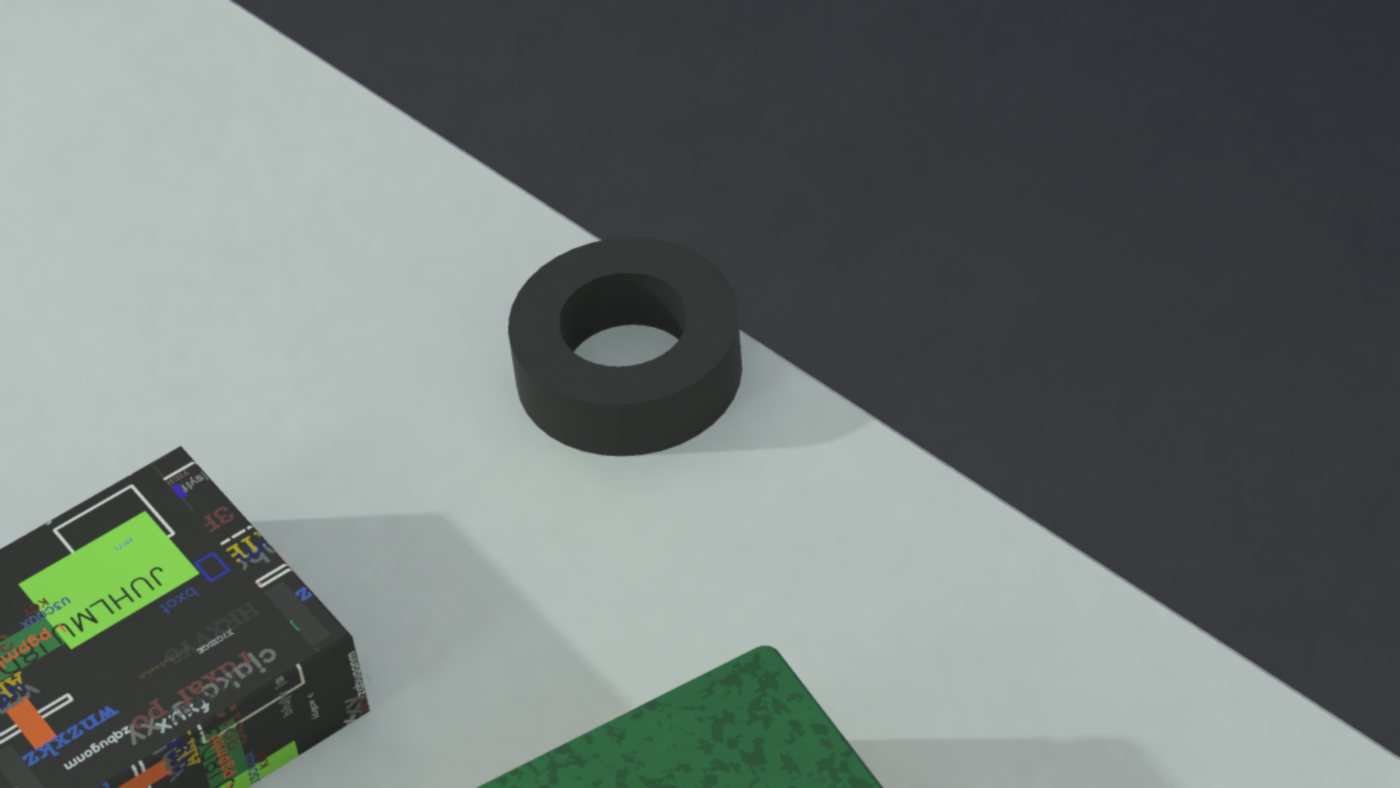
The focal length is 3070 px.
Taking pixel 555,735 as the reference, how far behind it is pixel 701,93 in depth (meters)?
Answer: 1.398 meters
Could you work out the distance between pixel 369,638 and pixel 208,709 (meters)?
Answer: 0.058 meters
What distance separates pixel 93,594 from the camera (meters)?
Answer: 0.696 meters
